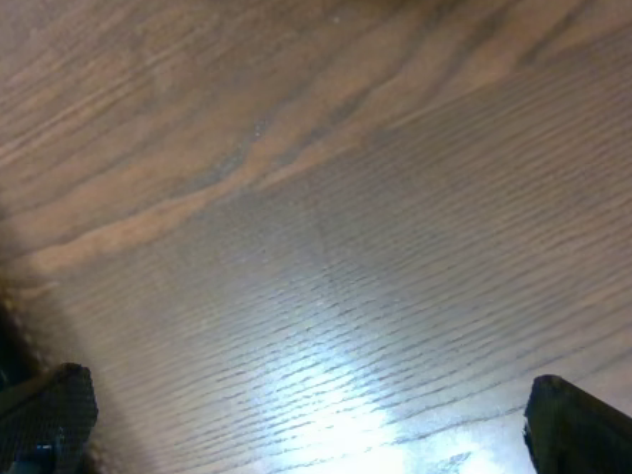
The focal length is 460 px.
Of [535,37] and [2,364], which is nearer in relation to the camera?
[535,37]

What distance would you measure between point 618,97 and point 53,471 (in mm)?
258

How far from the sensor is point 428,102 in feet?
0.760

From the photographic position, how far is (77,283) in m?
0.277

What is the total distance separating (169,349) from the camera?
0.276 metres

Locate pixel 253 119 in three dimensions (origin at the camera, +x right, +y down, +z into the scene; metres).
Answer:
(-0.033, -0.063, 0.245)

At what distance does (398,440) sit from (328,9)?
0.775 feet

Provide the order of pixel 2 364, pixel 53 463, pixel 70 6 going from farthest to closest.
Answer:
pixel 2 364
pixel 70 6
pixel 53 463

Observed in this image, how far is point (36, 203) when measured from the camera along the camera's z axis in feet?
0.892

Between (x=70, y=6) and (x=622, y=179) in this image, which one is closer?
(x=622, y=179)

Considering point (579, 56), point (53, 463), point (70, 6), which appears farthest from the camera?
point (70, 6)

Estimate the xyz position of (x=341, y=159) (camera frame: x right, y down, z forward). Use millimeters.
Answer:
(13, -41, 242)

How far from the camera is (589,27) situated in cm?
21.6

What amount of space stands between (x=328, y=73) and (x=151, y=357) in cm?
19.4

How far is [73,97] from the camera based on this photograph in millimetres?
257

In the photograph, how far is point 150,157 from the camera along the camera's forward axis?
0.257 meters

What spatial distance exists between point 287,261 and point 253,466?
131 millimetres

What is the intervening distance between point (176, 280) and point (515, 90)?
8.14 inches

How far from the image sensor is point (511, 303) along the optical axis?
0.243m

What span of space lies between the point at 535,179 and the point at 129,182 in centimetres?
21.8

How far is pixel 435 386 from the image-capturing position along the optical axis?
0.256 meters

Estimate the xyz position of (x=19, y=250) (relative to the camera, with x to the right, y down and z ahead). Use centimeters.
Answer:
(-18.2, 0.8, 27.9)

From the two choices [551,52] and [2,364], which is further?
[2,364]
